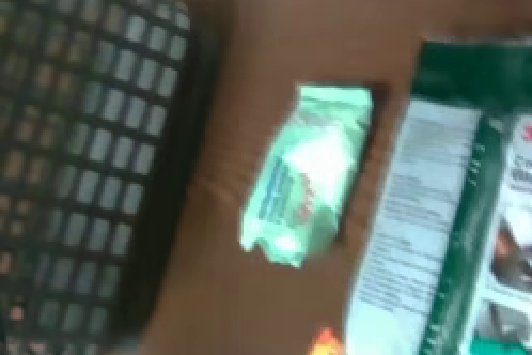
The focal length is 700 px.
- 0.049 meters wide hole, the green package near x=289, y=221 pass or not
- nope
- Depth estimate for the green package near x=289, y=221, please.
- 0.467 meters
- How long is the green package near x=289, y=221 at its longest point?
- 0.129 meters
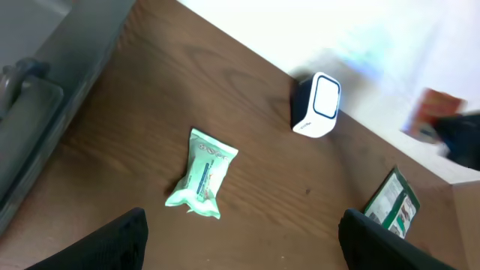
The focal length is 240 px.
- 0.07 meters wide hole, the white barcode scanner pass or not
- nope
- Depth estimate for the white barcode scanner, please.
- 0.511 meters
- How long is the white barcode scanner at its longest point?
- 0.143 meters
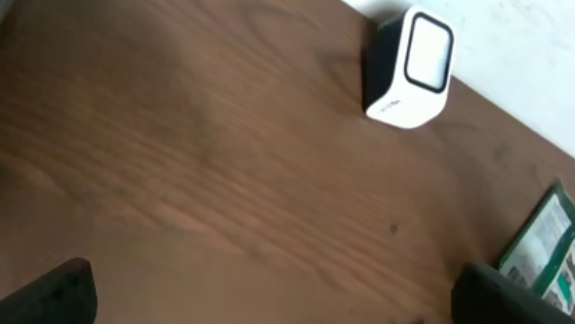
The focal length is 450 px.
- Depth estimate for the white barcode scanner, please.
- 0.509 meters
